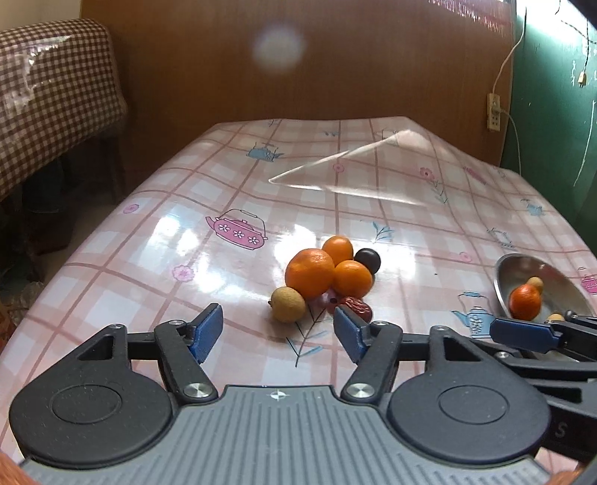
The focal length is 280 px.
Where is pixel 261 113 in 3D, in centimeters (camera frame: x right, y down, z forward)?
(-7.6, -43.1, 84.8)

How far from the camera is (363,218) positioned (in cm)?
31.2

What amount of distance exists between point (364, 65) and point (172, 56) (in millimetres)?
642

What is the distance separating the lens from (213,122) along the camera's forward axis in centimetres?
86.9

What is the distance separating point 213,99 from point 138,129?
1.064 feet

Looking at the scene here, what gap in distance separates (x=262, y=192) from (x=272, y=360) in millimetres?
217

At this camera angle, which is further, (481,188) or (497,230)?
(481,188)

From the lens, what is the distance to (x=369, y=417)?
0.051 m

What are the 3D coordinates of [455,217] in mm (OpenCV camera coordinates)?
(243, -37, 340)

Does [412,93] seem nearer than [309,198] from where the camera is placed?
No

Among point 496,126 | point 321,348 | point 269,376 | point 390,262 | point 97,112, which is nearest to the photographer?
point 269,376

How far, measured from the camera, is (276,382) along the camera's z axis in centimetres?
15.5

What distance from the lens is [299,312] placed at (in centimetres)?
18.7

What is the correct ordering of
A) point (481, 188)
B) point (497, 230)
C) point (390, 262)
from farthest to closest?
point (481, 188), point (497, 230), point (390, 262)

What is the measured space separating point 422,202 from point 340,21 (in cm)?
71.5

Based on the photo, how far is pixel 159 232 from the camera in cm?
22.2

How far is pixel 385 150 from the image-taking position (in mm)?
411

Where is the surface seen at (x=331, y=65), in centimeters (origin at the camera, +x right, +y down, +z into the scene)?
(15.0, -56.8, 74.8)

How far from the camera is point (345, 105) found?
0.815 metres

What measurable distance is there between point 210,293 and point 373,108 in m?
0.857

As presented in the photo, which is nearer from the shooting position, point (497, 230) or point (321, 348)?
point (321, 348)

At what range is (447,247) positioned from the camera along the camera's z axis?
28.0 centimetres

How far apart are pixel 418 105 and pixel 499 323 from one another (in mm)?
894
